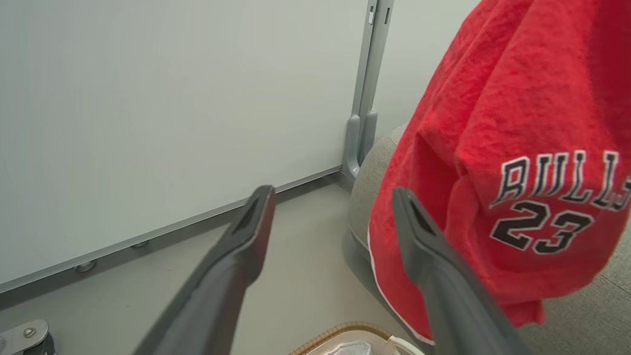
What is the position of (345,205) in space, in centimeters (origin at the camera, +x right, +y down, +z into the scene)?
(8.9, 8.1, 84.3)

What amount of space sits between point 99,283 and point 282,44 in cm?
60.4

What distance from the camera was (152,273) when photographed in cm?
62.3

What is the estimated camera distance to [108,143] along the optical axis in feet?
1.58

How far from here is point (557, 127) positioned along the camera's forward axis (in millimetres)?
104

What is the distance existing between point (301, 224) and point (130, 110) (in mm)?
459

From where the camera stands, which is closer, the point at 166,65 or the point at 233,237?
the point at 233,237

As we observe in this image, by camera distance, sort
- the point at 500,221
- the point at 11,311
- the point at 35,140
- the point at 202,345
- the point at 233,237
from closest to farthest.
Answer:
the point at 202,345 < the point at 233,237 < the point at 500,221 < the point at 35,140 < the point at 11,311

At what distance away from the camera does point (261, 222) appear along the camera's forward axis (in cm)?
8.6

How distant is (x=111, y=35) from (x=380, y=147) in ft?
1.47

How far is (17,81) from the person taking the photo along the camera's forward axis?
376 millimetres

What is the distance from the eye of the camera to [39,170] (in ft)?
1.45

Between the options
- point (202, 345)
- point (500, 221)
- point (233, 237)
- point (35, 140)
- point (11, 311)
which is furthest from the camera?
point (11, 311)

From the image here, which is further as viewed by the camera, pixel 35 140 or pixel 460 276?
pixel 35 140

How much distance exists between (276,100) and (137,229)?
38.7 cm

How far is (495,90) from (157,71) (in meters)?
0.50

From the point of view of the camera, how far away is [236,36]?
1.694 ft

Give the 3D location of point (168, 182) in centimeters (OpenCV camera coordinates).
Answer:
(-28.6, 0.9, 58.1)

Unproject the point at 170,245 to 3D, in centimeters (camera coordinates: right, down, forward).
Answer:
(-33.5, 15.8, 68.6)

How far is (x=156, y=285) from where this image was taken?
1.970 ft

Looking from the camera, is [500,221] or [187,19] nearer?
[500,221]

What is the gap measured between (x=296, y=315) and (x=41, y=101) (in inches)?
21.08

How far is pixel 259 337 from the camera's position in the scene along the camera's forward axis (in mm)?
531
